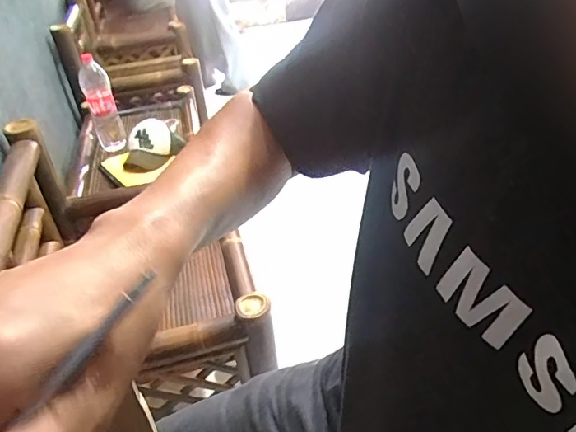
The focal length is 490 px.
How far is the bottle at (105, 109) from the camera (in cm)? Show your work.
Edge pixels: (84, 52), (117, 152)
Real size ≈ 33.8 cm
Apparent size = √((117 - 84)² + (152 - 52)²) = 105 px
Depth = focal length × real size / apparent size = 490 × 33.8 / 105 = 157.7 cm
